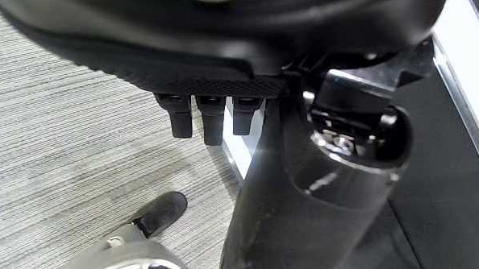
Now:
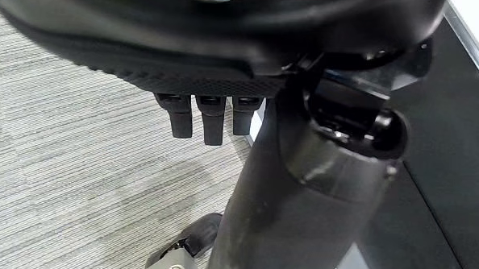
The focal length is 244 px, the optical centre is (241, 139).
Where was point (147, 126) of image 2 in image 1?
[96, 99]
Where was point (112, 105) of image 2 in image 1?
[54, 74]
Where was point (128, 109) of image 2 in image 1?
[73, 80]
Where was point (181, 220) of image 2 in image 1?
[137, 199]
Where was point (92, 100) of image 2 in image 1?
[29, 67]
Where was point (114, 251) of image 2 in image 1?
[62, 233]
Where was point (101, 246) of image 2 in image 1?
[45, 227]
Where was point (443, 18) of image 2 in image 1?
out of view
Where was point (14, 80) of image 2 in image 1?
out of view
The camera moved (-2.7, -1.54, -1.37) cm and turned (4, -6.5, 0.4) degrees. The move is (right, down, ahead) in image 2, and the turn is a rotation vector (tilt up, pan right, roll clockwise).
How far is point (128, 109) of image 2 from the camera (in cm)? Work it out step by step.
Same point in image 1: (73, 80)
Lens distortion: small
Corrected for the turn = (73, 80) rotated by (-4, 6.5, -0.4) degrees = (113, 102)
Disparity in x = 113 − 128 = -15 px
Pixels from centre = 113 − 241 = -128 px
Depth = (focal length × move right − pixels from centre × move ahead) ÷ disparity = (244 × (-2.7) − (-128) × (-1.37)) ÷ (-15) = (-658.8 − 175.36) ÷ (-15) = -834.16 ÷ (-15) = 55.6 cm
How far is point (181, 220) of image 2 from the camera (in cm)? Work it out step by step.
Same point in image 1: (137, 199)
Lens distortion: small
Corrected for the turn = (137, 199) rotated by (-4, 6.5, -0.4) degrees = (167, 215)
Disparity in x = 167 − 181 = -14 px
Pixels from centre = 167 − 241 = -74 px
Depth = (focal length × move right − pixels from centre × move ahead) ÷ disparity = (244 × (-2.7) − (-74) × (-1.37)) ÷ (-14) = (-658.8 − 101.38) ÷ (-14) = -760.18 ÷ (-14) = 54.3 cm
